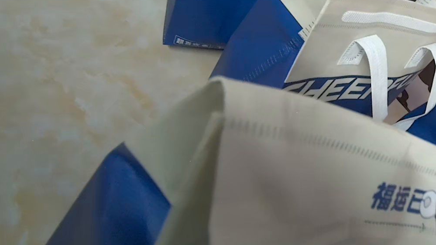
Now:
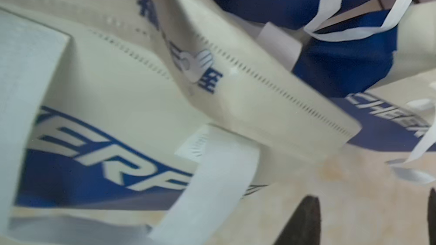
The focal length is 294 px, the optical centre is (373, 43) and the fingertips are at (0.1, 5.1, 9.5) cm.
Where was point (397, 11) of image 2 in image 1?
[434, 94]
